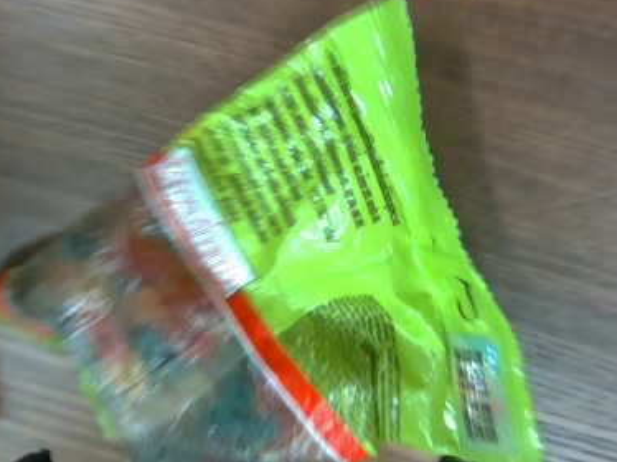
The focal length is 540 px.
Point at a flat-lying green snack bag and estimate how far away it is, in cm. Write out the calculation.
Position in the image: (297, 202)
Edge pixels: (222, 308), (457, 231)
Size in the image = sqrt((457 - 222)^2 + (308 - 231)^2) = 247 px
True size: about 6.9 cm
Depth = focal length * true size / size in the image = 540 * 6.9 / 247 = 15.1 cm
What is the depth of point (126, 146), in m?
0.18
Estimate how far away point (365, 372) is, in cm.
16.2
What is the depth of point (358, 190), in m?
0.14
